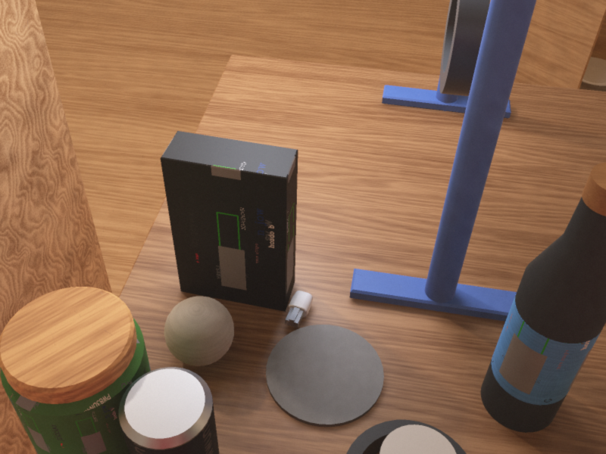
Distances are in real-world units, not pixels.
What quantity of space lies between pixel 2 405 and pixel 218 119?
1.802 feet

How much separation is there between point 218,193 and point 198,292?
0.421 ft

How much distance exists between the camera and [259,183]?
1.639 feet

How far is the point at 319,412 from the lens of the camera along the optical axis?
1.707 feet

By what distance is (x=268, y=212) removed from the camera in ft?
1.698

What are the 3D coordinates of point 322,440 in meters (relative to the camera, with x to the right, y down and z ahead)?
(0.015, 0.164, 0.507)

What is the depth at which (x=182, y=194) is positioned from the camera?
0.526 metres

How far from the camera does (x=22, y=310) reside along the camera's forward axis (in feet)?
1.323

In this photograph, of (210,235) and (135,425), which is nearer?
(135,425)

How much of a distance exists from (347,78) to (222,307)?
0.459 meters

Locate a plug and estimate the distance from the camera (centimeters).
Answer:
(298, 308), 58.5 centimeters

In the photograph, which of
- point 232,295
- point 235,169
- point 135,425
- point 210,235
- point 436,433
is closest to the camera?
point 436,433

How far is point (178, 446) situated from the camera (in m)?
0.362

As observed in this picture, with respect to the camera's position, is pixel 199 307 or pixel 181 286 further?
pixel 181 286

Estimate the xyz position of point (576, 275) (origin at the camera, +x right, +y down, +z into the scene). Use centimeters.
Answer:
(16.9, 3.0, 41.0)

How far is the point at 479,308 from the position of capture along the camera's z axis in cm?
59.1

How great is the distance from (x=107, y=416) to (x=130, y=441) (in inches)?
1.28

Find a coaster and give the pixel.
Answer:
(324, 375)

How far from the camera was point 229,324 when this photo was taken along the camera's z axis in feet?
1.757
